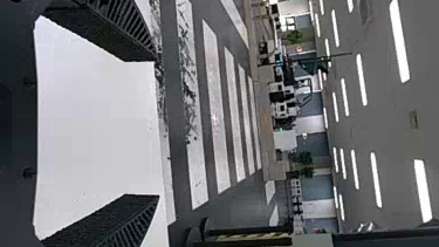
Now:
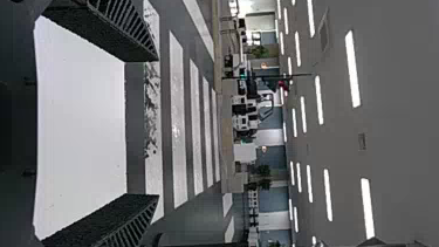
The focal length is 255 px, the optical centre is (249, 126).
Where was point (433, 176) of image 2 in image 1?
out of view
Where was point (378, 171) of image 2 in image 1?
[434, 151]
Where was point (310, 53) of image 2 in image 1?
[349, 30]
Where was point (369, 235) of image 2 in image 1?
[426, 220]
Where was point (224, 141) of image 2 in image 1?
[263, 129]
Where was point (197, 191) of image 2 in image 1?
[239, 178]
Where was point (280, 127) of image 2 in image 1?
[320, 113]
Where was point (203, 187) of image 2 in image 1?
[245, 174]
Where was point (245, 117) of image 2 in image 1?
[283, 104]
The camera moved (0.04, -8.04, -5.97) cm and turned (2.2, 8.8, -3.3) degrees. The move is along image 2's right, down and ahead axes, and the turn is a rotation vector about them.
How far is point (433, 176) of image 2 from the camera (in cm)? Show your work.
In image 1: out of view, so can't triangulate
Estimated depth ≈ 240.3 cm
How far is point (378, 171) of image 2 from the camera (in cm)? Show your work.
In image 1: (434, 151)
Lens distortion: small
Corrected for the turn = (434, 151) rotated by (-2.2, -8.8, 3.3) degrees = (379, 167)
Disparity in y = 167 - 171 = -4 px, too small to triangulate
Estimated depth ≈ 353.0 cm
